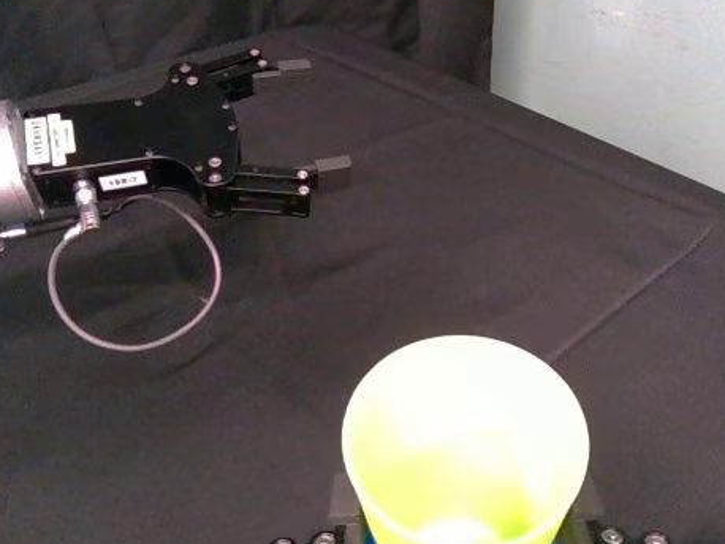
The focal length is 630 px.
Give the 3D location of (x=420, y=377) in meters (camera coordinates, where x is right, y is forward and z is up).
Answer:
(0.016, 0.170, -0.029)

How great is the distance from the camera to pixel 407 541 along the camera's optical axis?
0.140 metres

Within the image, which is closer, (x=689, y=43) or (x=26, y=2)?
(x=26, y=2)

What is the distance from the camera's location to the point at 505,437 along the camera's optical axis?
0.174m

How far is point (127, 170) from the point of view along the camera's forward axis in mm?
312

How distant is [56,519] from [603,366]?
28.7 centimetres

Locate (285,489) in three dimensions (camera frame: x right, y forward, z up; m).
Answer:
(-0.036, 0.299, -0.105)

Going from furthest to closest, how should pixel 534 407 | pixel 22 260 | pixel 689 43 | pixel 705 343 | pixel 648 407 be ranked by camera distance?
pixel 689 43 → pixel 22 260 → pixel 705 343 → pixel 648 407 → pixel 534 407

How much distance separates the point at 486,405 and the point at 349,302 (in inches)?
9.02

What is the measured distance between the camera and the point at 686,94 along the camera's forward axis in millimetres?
719

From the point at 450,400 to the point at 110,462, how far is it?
21.9cm

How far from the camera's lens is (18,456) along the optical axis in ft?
1.082

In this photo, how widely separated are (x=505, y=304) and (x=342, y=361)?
0.108 m

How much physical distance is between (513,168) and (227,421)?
306 millimetres

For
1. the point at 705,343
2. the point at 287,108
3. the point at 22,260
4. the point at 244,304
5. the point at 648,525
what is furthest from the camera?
the point at 287,108

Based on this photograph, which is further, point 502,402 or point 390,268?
point 390,268

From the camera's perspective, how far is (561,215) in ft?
1.472

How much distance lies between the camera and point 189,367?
1.204 ft

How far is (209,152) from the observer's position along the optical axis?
31.4 cm

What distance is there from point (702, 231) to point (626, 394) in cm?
16.9

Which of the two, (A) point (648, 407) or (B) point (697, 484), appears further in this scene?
(A) point (648, 407)

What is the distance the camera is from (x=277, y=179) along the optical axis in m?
0.315

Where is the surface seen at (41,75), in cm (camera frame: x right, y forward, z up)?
(-33.1, 68.6, 20.4)
